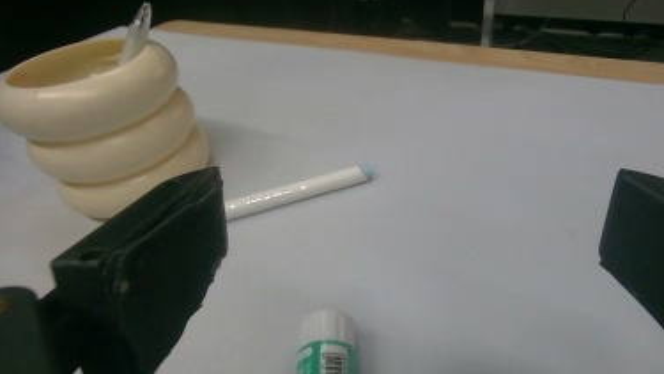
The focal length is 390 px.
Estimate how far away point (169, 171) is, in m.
0.258
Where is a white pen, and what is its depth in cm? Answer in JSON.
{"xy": [298, 190], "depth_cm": 26.1}
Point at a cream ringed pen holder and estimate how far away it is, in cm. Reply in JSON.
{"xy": [100, 126], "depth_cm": 22.0}
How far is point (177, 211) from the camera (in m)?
0.070
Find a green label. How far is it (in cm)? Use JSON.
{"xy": [324, 346], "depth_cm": 15.8}
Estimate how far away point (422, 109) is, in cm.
34.6
